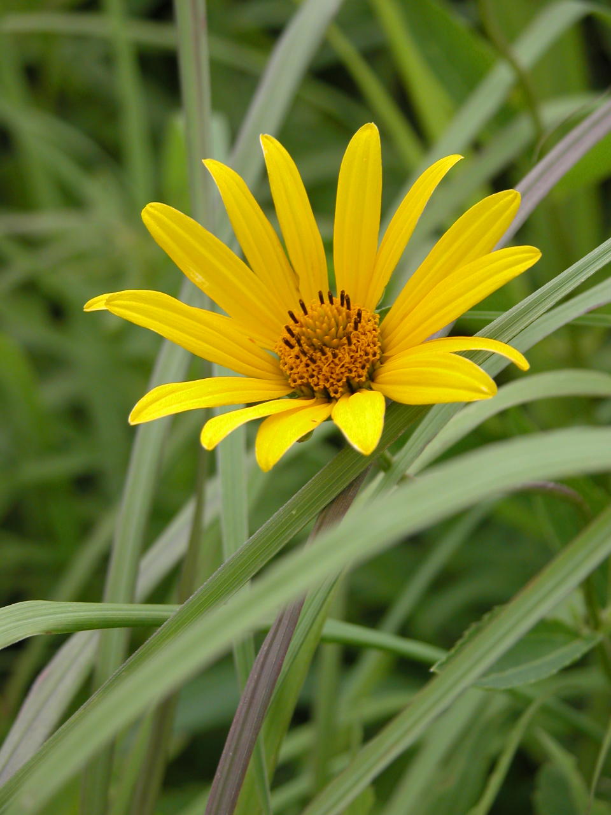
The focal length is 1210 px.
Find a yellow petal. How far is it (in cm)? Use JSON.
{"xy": [195, 332], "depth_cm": 16.7}
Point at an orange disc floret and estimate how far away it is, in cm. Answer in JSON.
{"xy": [330, 346], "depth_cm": 17.7}
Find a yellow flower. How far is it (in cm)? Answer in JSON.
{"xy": [319, 319], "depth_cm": 18.1}
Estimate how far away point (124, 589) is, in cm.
18.8
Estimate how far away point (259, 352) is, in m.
0.178
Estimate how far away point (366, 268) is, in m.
0.176
